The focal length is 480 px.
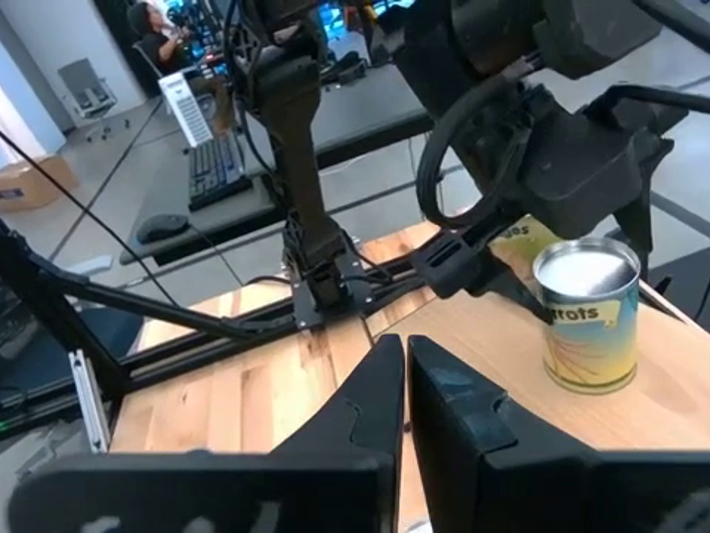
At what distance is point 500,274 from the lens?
0.29m

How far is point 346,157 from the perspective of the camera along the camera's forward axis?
1.01 m

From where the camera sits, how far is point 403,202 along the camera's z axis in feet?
8.80

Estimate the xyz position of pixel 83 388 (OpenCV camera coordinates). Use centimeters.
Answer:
(-38.5, 17.3, 68.0)

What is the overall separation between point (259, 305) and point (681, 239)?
71.78 inches

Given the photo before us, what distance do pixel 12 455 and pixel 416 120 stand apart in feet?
6.67

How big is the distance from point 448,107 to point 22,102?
20.273 ft

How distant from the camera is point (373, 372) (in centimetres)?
8.3

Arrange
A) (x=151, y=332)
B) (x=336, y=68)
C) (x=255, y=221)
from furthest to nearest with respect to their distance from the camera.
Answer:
(x=336, y=68) > (x=255, y=221) > (x=151, y=332)

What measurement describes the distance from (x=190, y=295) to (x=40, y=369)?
77.5 centimetres

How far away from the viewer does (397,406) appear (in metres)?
0.07

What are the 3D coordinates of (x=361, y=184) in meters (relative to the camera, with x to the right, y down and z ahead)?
(0.043, -0.514, 3.004)

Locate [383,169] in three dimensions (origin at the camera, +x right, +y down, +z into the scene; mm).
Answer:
(187, -625, 3092)

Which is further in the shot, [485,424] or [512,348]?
[512,348]

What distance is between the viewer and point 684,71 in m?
3.06

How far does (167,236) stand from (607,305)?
0.90m

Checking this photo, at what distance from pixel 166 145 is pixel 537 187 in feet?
16.61

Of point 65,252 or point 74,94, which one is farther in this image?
point 74,94

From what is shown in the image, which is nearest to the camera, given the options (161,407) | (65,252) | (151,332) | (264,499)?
(264,499)

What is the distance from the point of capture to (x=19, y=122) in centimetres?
497.7

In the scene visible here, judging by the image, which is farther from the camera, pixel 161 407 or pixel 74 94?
pixel 74 94

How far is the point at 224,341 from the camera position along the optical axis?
2.493 feet

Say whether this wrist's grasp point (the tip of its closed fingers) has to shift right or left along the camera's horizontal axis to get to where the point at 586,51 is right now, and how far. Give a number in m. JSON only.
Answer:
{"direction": "right", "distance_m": 0.081}

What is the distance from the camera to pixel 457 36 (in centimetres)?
22.8

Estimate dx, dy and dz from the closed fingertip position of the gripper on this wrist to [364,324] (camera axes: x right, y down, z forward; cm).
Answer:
(0.3, 6.9, 61.4)

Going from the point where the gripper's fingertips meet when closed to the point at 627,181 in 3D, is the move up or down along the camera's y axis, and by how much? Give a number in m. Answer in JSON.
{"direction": "up", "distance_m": 0.060}

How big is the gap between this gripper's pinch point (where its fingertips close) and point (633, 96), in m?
0.20
